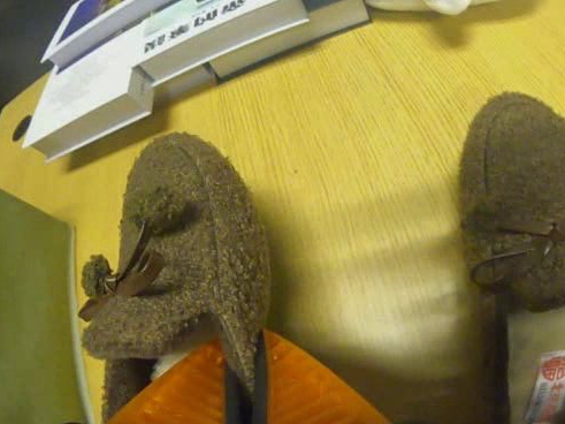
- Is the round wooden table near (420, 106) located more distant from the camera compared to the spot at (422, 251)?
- Yes.
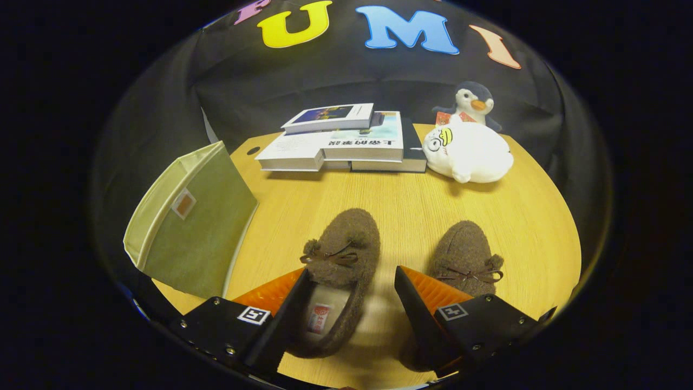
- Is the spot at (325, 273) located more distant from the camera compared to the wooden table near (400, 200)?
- No.
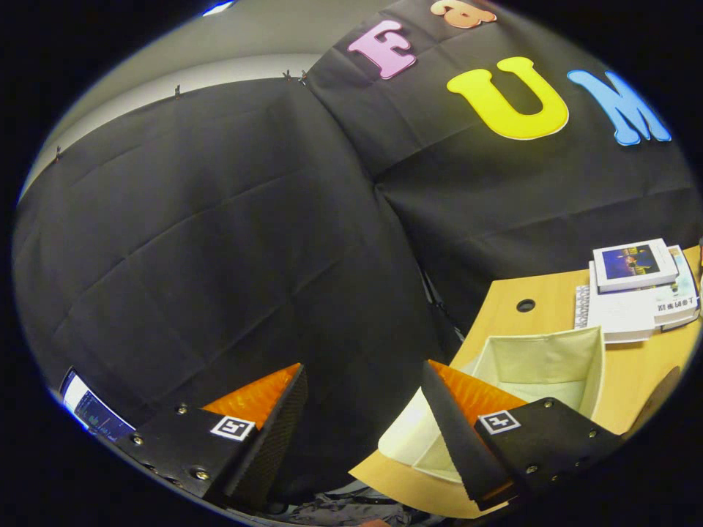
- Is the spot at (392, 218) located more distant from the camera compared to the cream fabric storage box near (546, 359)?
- Yes.
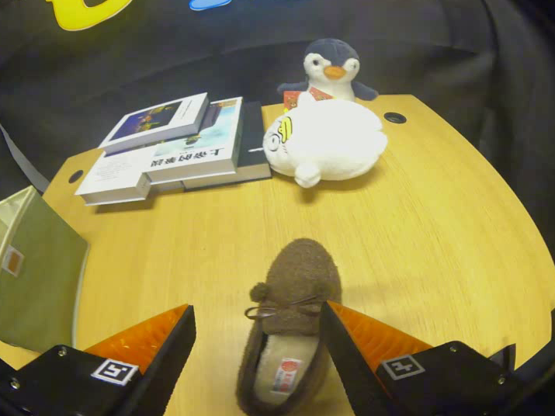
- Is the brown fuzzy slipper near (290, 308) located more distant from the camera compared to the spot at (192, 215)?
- No.
